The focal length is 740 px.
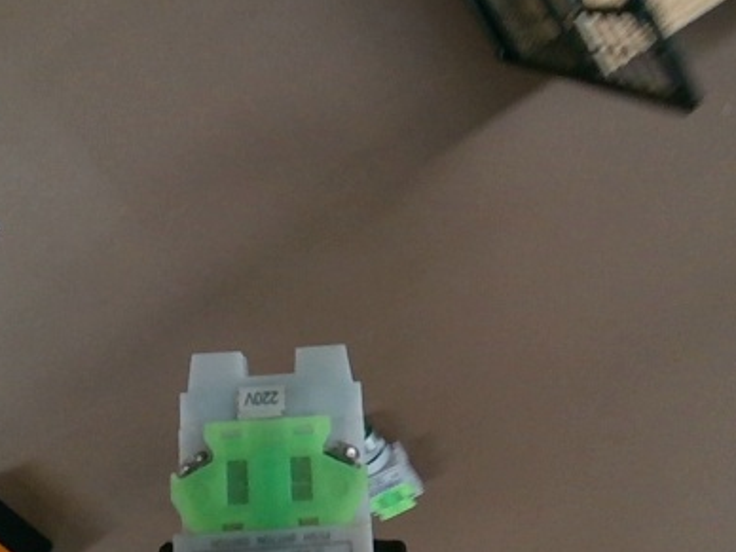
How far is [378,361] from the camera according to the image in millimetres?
479

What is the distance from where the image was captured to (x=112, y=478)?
1.667 feet

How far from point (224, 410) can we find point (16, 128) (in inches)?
13.87

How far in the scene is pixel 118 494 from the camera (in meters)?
0.513

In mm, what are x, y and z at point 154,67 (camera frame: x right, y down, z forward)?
(-122, -119, 416)

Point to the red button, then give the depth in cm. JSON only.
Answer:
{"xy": [270, 486], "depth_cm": 13.5}

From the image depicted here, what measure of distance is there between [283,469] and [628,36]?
0.190 meters

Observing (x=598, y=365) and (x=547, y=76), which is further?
(x=598, y=365)

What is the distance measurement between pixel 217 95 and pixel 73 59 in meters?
0.084

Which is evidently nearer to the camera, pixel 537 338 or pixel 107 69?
pixel 107 69

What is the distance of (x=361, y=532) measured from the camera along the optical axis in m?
0.135

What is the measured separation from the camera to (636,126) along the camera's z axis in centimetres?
43.1

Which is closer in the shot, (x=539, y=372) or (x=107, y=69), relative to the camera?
(x=107, y=69)

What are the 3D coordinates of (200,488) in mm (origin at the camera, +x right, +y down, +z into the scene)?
(-31, 40, 134)

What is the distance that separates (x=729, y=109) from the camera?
428mm

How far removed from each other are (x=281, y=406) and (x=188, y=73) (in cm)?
32.0

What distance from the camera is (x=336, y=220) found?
448mm

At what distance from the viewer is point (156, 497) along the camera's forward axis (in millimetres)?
514
